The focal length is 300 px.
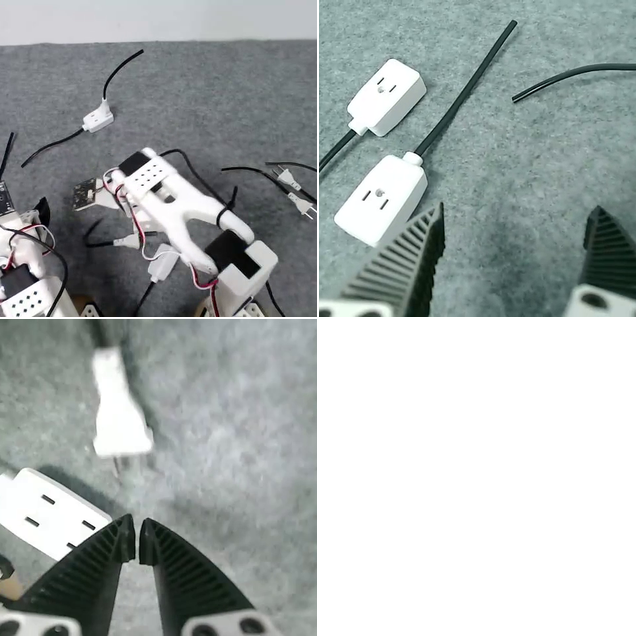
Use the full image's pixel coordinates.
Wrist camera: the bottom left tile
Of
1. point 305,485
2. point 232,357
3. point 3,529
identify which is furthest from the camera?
point 3,529

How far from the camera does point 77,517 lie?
0.153 metres

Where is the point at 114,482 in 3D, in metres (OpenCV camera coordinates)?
(-0.022, 0.002, 0.145)

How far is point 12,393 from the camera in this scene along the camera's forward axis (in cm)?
12.8

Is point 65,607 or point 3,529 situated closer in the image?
point 65,607

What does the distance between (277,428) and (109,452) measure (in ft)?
0.234

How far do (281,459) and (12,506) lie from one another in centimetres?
13.2

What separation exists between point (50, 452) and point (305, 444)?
0.367 feet

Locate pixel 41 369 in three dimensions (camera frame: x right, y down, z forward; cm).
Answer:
(-4.6, -4.3, 11.9)

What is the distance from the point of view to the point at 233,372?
0.107 metres

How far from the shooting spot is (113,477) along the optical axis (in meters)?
0.144

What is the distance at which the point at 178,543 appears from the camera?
11.0 cm

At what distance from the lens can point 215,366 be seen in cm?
10.7

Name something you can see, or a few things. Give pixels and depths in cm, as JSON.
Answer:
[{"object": "plug", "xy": [118, 418], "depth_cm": 12.4}]

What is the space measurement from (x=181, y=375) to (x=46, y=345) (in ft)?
0.173

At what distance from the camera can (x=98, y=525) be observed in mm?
153

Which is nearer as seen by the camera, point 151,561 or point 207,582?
point 207,582

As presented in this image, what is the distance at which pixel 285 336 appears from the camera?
0.321ft
